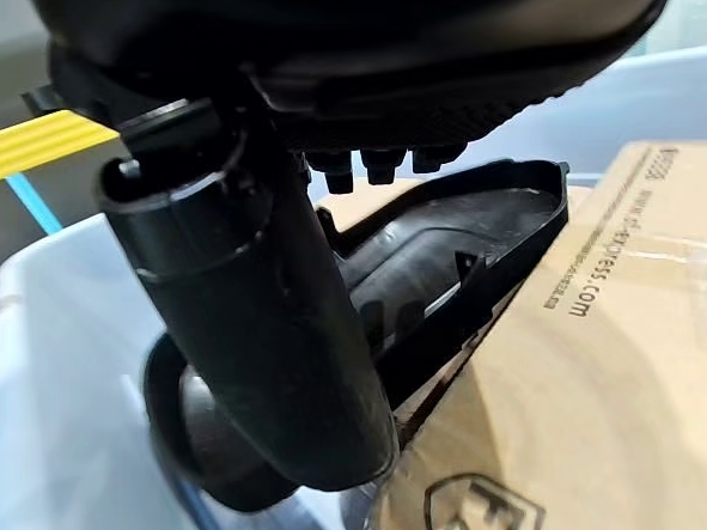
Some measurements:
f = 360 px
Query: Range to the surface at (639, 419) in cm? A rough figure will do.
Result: approximately 10 cm
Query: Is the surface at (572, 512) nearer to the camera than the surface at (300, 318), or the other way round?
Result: the surface at (300, 318)
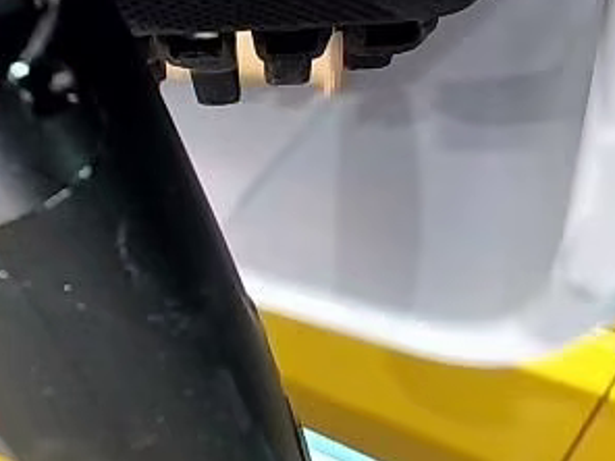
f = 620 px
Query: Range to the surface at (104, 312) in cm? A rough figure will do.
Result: approximately 5 cm
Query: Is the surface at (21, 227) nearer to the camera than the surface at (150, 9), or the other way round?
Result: the surface at (21, 227)
